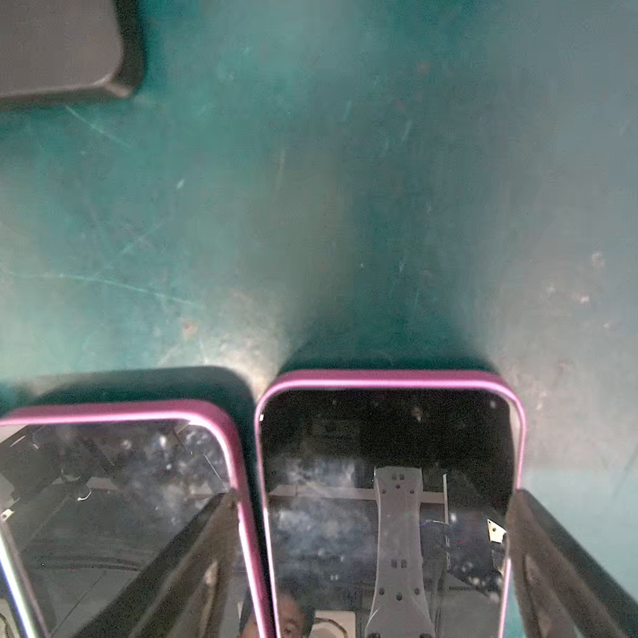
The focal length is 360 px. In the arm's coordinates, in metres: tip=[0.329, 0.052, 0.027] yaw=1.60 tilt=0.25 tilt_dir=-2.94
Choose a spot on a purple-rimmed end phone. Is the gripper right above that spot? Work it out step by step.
Purple-rimmed end phone: pixel (389, 442)
Spot straight below the gripper: (369, 491)
Gap right in the image: about 0.005 m
Gap up in the image: about 0.016 m
Image right, in the arm's axes = (cos(yaw), sin(yaw)) = (cos(1.60), sin(1.60)) = (-0.029, 1.000)
Image up, in the arm's axes = (-sin(yaw), cos(yaw)) = (-1.000, -0.029)
Move = gap right * image right + gap up * image up = 0.005 * (-0.029, 1.000) + 0.016 * (-1.000, -0.029) = (-0.016, 0.005) m
New position = tip + move = (0.329, 0.052) + (-0.016, 0.005) = (0.313, 0.057) m
Distance to move = sqrt((-0.016)^2 + 0.005^2) = 0.017 m
Lined up (within 0.02 m)? 0.017 < 0.02, so yes
